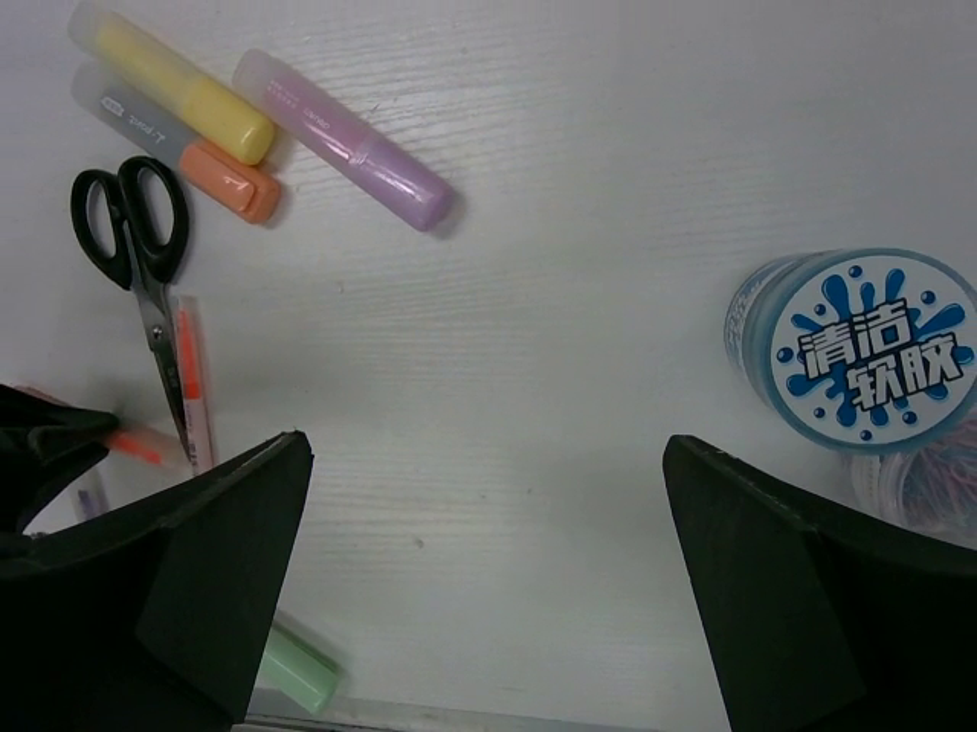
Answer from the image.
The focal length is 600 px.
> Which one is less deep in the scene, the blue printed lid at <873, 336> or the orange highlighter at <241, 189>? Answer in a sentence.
The closer one is the blue printed lid.
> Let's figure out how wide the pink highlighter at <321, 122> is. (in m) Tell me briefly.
About 0.024 metres, judging by the image.
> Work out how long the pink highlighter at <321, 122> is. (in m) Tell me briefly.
0.118 metres end to end.
